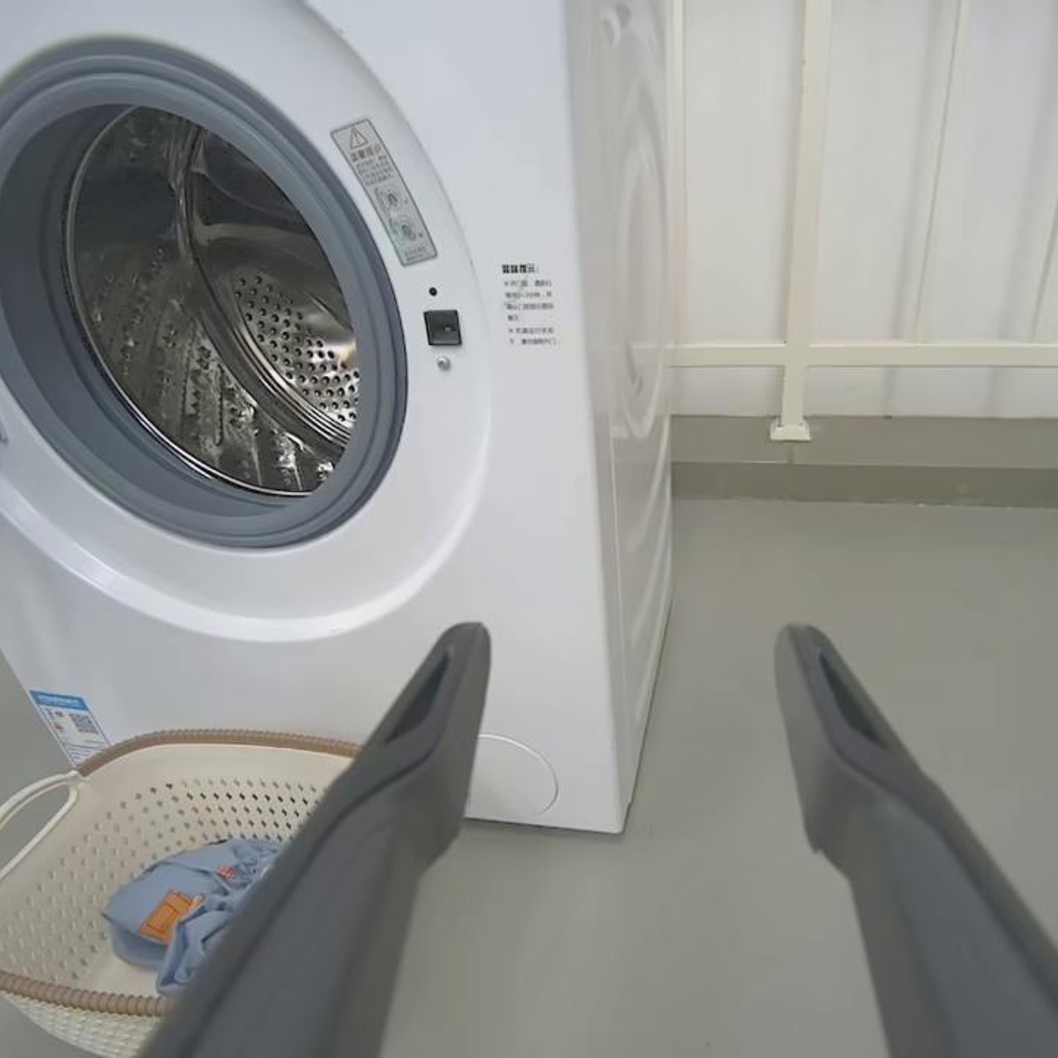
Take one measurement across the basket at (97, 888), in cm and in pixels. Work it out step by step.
True span: about 22.0 cm
Endpoints: (13, 1003), (213, 730)
Span in pixels = sqrt((213 - 13)^2 + (1003 - 730)^2) = 338 px
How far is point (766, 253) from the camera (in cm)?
114.4
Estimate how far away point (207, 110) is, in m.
0.40
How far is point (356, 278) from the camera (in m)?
0.43
